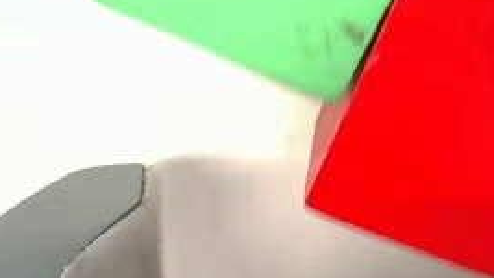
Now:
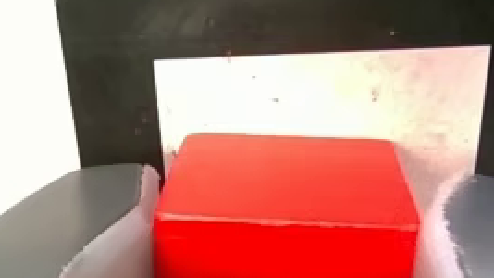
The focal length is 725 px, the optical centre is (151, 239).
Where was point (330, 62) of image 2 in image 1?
out of view
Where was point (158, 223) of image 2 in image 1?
moved
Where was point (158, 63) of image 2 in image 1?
out of view
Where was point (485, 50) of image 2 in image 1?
out of view
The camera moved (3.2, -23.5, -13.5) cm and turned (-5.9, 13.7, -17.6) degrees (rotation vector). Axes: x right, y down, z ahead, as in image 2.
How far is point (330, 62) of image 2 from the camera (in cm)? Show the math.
In image 1: out of view, so can't triangulate
Estimated depth ≈ 13.4 cm
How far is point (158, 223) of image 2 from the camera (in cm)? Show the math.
In image 1: it moved, so can't triangulate
Estimated depth ≈ 10.8 cm
